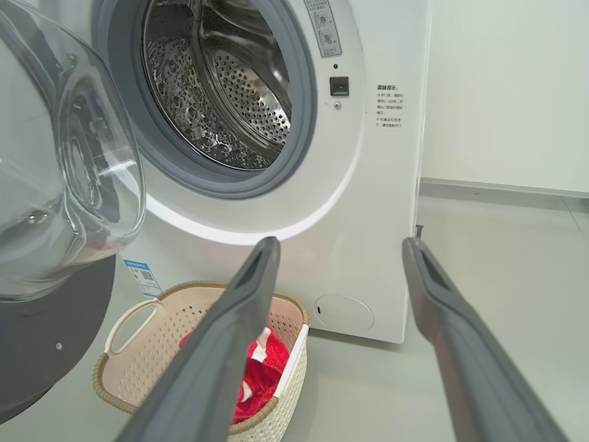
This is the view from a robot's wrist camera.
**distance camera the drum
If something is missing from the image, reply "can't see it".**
Roughly 78.5 cm.

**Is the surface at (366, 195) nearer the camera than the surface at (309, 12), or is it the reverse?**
The surface at (309, 12) is nearer.

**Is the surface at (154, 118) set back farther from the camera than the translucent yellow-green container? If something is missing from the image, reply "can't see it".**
can't see it

